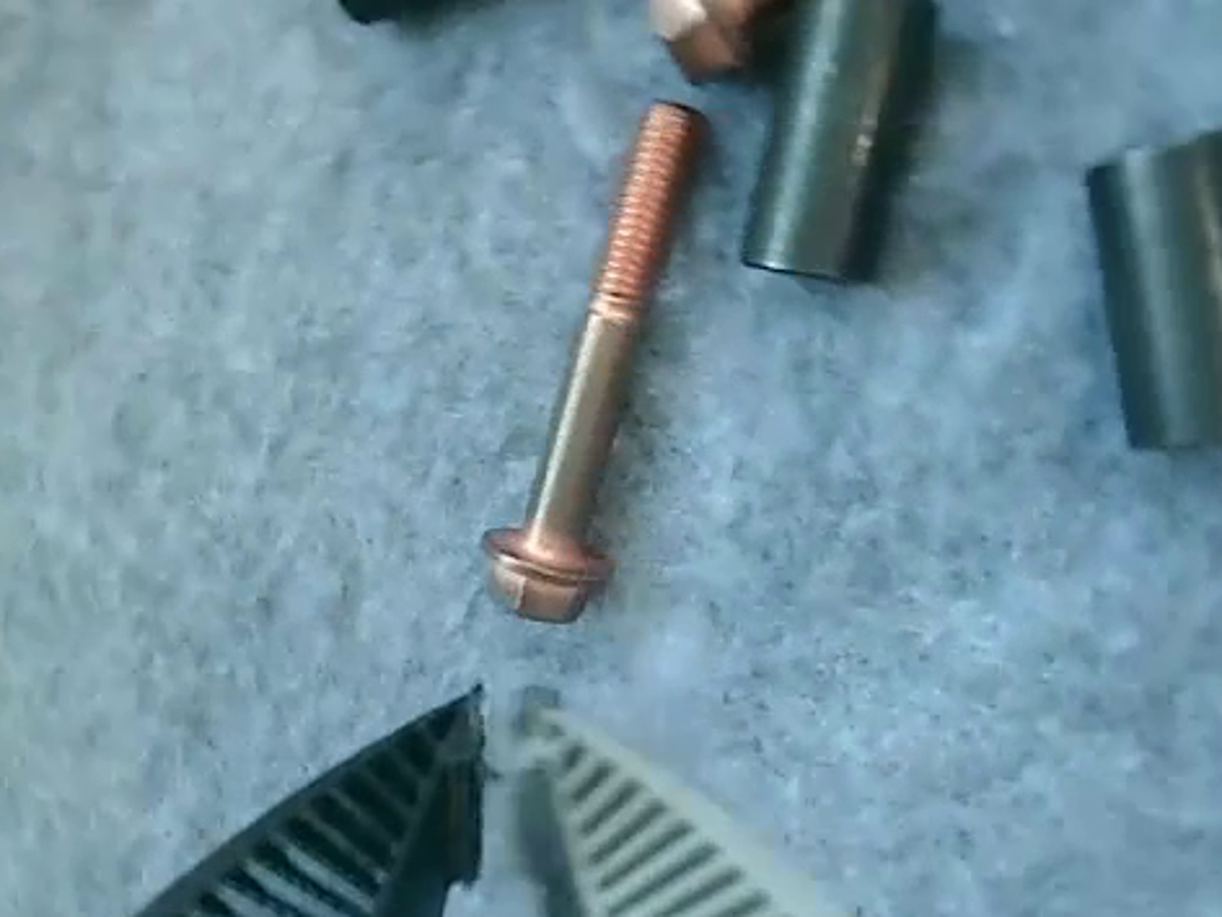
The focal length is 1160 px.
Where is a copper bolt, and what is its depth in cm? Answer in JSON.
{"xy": [591, 410], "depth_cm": 16.9}
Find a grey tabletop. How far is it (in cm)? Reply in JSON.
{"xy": [9, 304], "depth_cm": 22.3}
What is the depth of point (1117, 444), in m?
0.148
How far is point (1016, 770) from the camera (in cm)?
16.1
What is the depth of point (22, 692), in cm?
24.4
